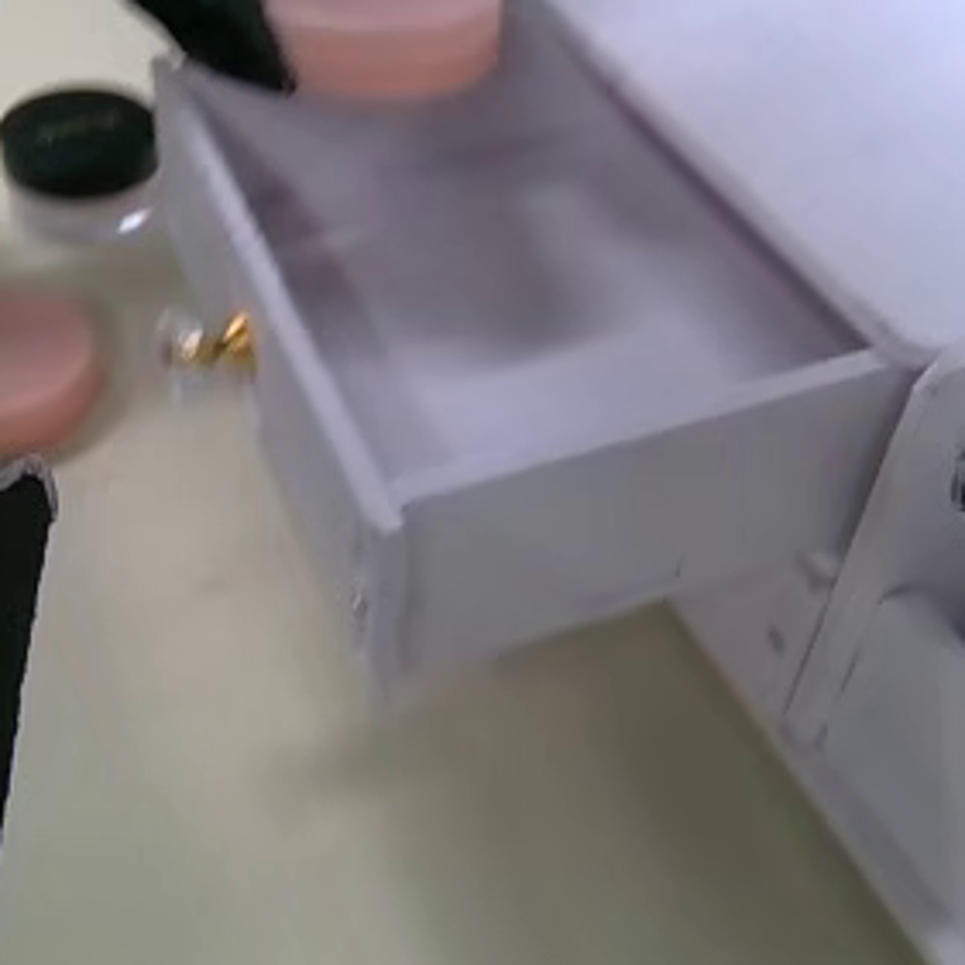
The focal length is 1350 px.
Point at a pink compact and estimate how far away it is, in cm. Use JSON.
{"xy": [376, 22], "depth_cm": 26.9}
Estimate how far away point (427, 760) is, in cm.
29.3
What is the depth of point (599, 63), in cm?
28.7
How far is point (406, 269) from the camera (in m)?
0.300
